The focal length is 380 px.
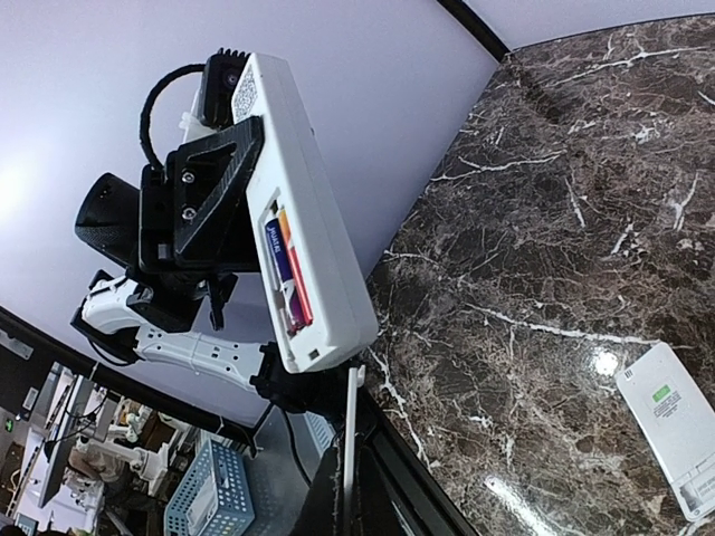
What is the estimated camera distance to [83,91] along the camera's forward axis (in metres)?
0.495

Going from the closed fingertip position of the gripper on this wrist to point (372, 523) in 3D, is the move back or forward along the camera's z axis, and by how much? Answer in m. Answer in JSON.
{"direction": "back", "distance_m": 0.034}

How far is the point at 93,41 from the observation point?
476 millimetres

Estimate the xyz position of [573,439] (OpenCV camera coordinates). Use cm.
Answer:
(19.6, 14.7, 26.8)

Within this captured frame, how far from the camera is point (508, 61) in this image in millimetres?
658

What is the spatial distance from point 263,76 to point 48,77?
61.2 cm

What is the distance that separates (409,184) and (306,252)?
650 mm

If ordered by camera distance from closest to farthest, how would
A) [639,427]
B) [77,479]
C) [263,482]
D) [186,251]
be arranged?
[186,251] → [639,427] → [263,482] → [77,479]

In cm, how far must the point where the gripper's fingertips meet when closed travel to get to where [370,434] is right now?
42.1

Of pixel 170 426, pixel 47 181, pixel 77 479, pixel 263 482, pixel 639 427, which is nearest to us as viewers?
pixel 639 427

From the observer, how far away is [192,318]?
0.322m

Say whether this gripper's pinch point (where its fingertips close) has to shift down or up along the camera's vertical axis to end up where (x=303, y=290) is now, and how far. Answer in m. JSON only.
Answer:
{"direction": "up", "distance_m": 0.045}

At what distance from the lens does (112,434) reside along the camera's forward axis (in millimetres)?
1013

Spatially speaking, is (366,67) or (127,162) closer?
(127,162)

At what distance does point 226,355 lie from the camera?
49.3 centimetres

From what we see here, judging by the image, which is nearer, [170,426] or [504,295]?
[504,295]

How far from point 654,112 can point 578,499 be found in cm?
42.6

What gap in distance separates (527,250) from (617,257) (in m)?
0.119

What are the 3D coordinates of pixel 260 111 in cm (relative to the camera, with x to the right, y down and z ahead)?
(-3.7, -6.8, 15.4)

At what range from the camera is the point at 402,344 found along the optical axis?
530mm

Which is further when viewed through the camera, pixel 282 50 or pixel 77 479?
pixel 77 479

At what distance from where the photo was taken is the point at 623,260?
1.001ft

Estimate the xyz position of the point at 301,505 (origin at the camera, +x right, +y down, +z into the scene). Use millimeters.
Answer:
(-70, 362, 507)

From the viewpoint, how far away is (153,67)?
52.9 centimetres

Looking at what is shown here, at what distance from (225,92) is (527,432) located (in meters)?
0.376

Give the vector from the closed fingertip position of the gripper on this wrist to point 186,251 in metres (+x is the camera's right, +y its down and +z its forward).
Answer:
(-0.081, -0.060, 0.087)

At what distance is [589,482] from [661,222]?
9.78 inches
